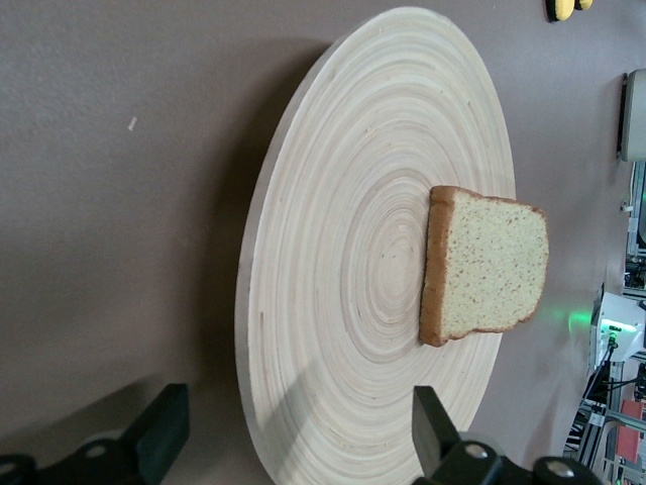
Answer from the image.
1. How far must the arm move sideways so the gripper is aligned with the bread at 488,250, in centimetres?
Right by 13.4 cm
2. How far ahead of your fingertips is the bread at 488,250, counting only the way the gripper faces, in centimetres?
14.1 cm
3. In the wrist-mounted camera's frame, is an up or a down shift needed to point at the bread at 488,250?
Up
